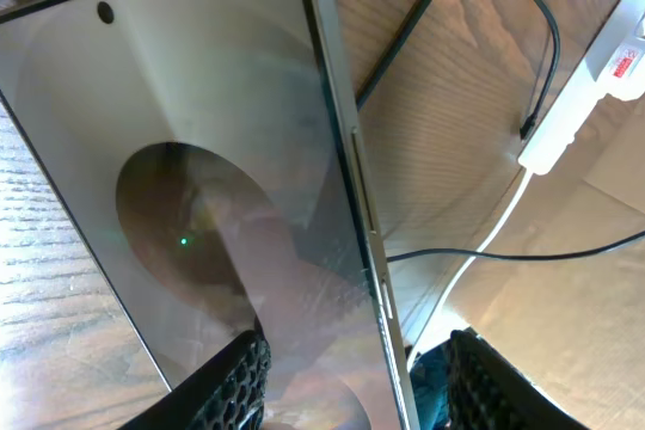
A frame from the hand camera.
For alignment with the white plug located at [621, 61], would you move the gripper left or right?
Options: left | right
-> right
Tell me whether the white plug located at [621, 61] is above or below the gripper axis in the wrist view, and how far.
Options: 4.4 cm up | 4.4 cm down
-> 4.4 cm up
how far do the fingers have to go forward to get to the white plug located at [621, 61]
Options: 31.7 cm | 19.3 cm
-> 31.7 cm
